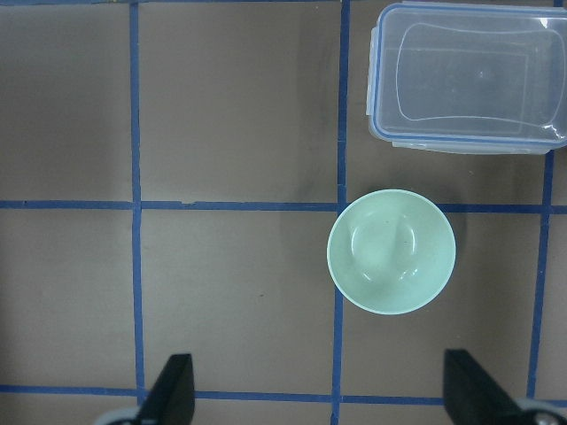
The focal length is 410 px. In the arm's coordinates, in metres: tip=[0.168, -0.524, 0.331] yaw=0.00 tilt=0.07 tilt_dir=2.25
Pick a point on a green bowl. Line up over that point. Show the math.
Green bowl: pixel (391, 247)
Spot straight below the gripper: (309, 250)
Offset right in the picture: about 0.095 m
Offset up in the picture: about 0.003 m
Picture right, in the arm's axes = (cos(yaw), sin(yaw)) = (cos(0.00), sin(0.00)) = (1.000, 0.000)
Picture up, in the arm's axes = (-sin(yaw), cos(yaw)) = (0.000, 1.000)
Move = offset right * picture right + offset up * picture up = 0.095 * (1.000, 0.000) + 0.003 * (0.000, 1.000) = (0.095, 0.003) m
Goal = tip + move = (0.168, -0.524) + (0.095, 0.003) = (0.263, -0.521) m
Distance to move = sqrt(0.095^2 + 0.003^2) = 0.095 m
Lined up already (within 0.02 m)? 0.095 >= 0.02, so no
